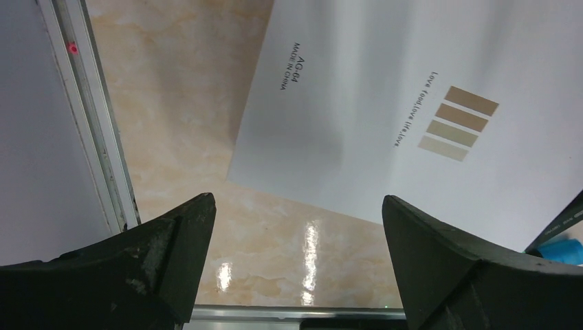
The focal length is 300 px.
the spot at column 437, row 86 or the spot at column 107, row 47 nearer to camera The spot at column 437, row 86
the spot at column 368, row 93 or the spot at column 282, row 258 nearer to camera The spot at column 368, row 93
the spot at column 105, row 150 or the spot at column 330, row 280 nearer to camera The spot at column 105, row 150
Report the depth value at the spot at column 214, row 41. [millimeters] 188 mm
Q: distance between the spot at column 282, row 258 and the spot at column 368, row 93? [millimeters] 177 mm
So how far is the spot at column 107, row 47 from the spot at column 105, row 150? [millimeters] 91 mm
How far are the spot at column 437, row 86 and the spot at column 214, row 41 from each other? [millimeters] 136 mm
